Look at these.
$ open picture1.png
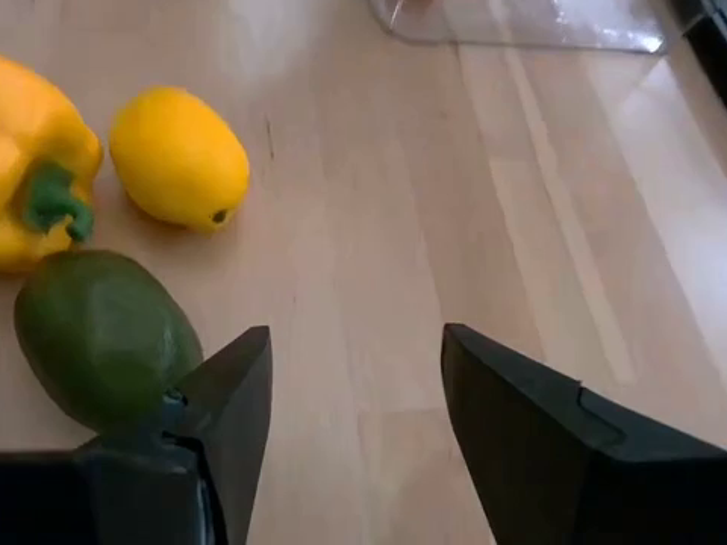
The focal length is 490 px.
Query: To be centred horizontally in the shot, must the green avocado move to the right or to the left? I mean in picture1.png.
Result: right
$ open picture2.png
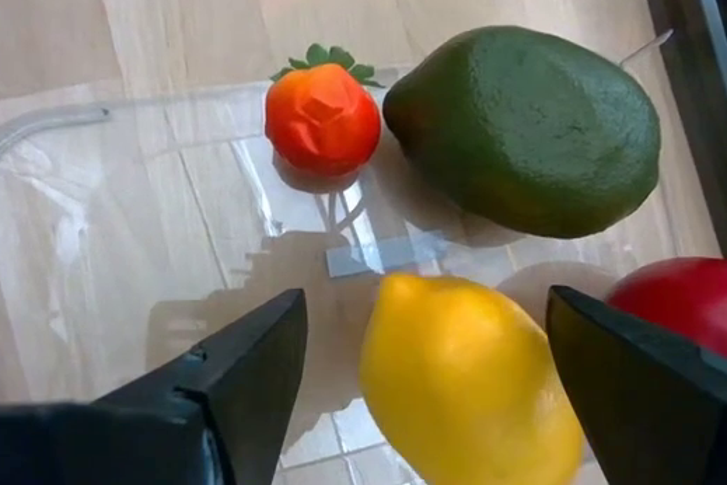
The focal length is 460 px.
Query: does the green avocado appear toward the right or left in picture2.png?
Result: right
